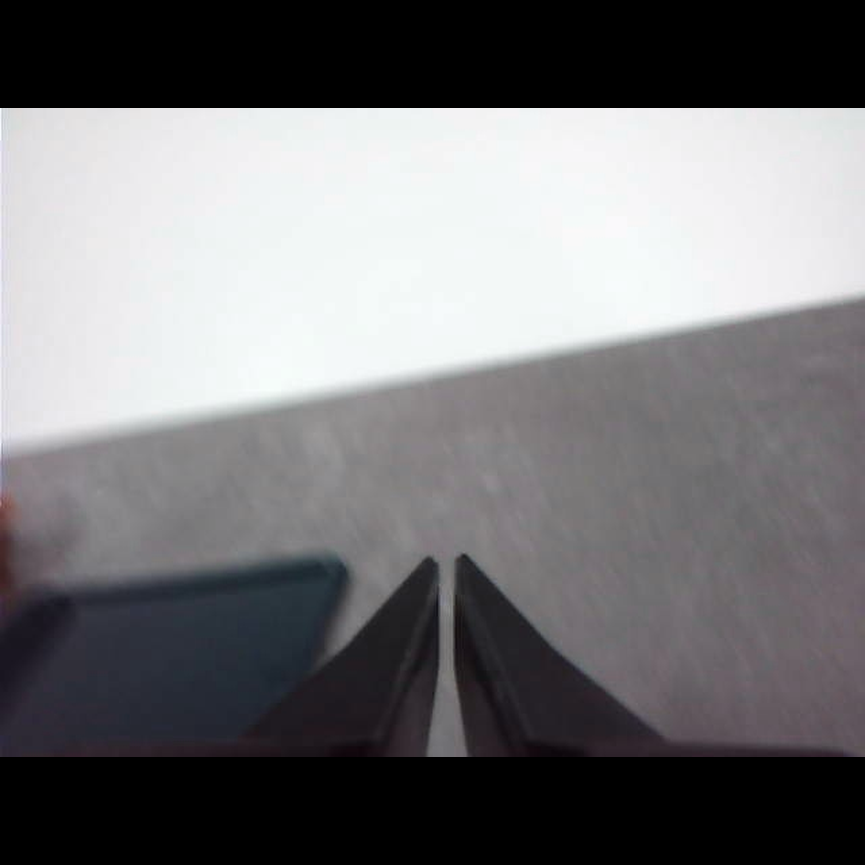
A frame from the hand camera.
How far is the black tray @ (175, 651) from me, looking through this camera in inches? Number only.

15.0

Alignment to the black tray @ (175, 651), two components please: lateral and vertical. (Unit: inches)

6.6 left / 7.6 down

